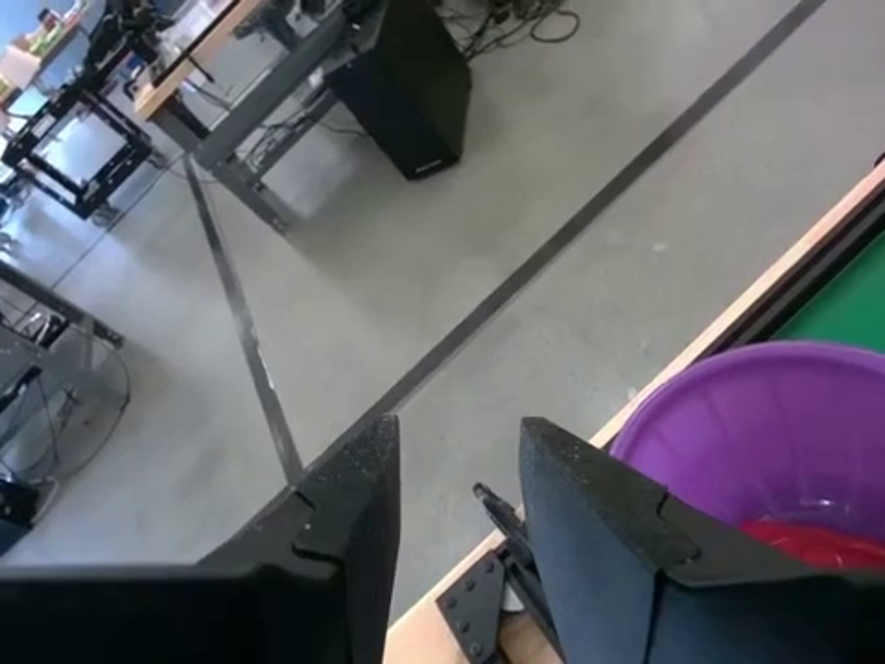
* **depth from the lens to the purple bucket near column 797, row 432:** 0.329 meters
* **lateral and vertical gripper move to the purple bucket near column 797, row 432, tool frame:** Right: 0.206 meters / down: 0.106 meters
